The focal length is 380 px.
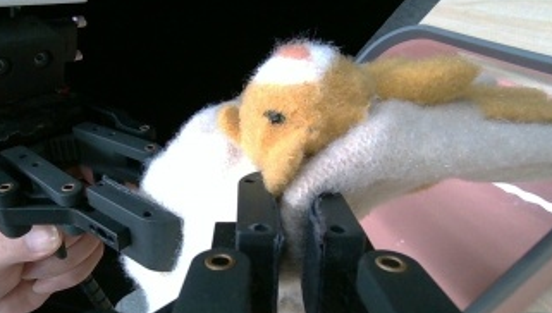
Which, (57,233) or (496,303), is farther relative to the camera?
(496,303)

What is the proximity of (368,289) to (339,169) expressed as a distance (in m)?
0.04

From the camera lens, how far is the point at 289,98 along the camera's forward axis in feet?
0.33

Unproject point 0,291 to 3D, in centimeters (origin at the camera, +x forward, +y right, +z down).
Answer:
(18.8, -15.0, 7.3)

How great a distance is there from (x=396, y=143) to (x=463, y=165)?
0.02 m

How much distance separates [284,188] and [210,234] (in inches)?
1.95

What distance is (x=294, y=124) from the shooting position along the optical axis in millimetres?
98

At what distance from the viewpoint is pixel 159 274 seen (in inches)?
5.64

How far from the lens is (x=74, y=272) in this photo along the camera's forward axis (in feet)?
0.67

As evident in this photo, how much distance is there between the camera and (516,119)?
0.372 feet

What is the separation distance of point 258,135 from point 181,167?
1.89 inches

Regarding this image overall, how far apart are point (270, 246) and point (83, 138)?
0.15 metres

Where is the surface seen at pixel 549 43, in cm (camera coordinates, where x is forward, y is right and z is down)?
(32.8, 22.3, -9.2)

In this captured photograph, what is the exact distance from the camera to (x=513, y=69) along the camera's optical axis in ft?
0.83

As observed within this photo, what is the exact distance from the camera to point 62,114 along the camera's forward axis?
181 mm

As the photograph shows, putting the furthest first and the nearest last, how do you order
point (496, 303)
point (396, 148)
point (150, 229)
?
point (496, 303), point (150, 229), point (396, 148)

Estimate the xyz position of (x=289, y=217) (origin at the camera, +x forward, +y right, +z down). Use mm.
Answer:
(95, 3, 16)

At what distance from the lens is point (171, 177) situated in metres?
0.15

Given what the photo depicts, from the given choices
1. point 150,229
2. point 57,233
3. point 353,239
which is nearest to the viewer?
point 353,239

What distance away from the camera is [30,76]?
17.5 centimetres

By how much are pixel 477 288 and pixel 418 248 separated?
4.9 centimetres

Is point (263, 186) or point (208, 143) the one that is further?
point (208, 143)

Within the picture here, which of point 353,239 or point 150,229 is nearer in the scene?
point 353,239
